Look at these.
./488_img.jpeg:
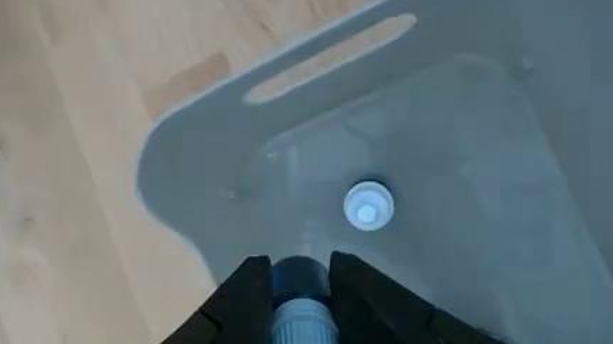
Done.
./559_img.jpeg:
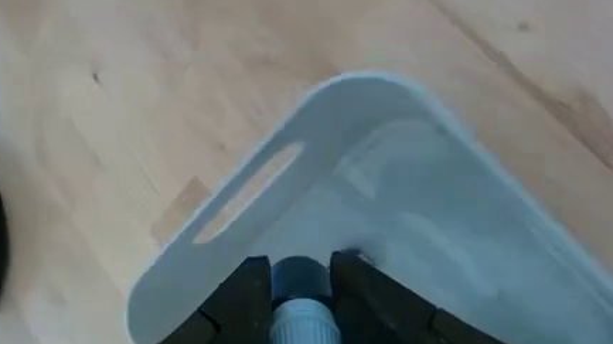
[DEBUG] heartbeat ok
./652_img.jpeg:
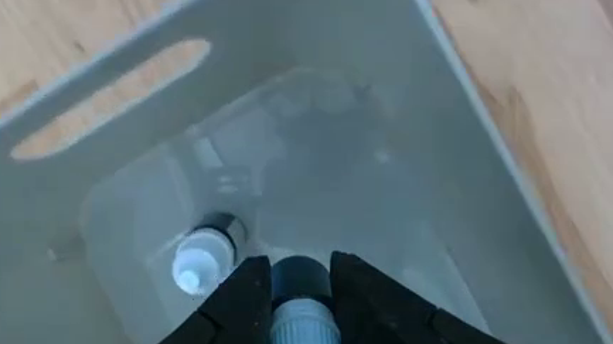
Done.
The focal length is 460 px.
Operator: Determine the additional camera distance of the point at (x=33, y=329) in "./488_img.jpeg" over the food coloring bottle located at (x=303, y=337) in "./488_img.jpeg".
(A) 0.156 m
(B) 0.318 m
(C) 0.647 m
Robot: A
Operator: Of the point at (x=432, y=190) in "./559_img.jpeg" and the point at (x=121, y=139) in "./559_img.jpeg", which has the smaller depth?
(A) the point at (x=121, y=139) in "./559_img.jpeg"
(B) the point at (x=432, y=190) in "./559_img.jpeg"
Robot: B
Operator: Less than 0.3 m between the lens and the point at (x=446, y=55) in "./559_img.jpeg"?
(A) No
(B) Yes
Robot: B
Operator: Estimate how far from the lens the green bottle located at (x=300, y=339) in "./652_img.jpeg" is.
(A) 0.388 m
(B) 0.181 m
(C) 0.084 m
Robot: C
